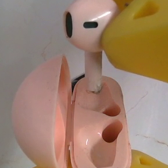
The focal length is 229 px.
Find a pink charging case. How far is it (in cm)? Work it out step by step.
Position in the image: (97, 139)
Endpoints: (15, 95), (131, 153)
Span in pixels = sqrt((131 - 15)**2 + (153 - 95)**2) = 130 px
Actual span ~ 4.3 cm
Depth = focal length * actual span / span in pixels = 229 * 4.3 / 130 = 7.6 cm
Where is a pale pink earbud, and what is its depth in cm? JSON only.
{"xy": [88, 19], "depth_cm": 5.9}
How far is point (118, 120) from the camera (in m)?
0.08
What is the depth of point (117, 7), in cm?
6.2
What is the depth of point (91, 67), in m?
0.08
